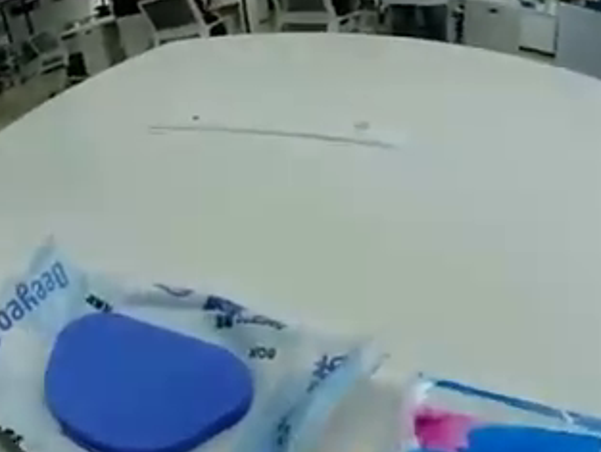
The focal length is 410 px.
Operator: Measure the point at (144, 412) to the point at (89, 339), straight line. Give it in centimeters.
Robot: 6.1 cm
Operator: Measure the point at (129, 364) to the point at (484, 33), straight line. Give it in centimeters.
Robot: 295.7 cm
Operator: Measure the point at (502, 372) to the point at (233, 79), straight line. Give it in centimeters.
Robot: 56.2 cm
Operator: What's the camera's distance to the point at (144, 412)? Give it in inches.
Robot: 6.1 in
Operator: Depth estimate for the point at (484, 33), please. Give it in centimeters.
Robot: 238.0 cm
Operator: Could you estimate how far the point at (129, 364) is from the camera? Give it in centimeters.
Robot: 17.8 cm
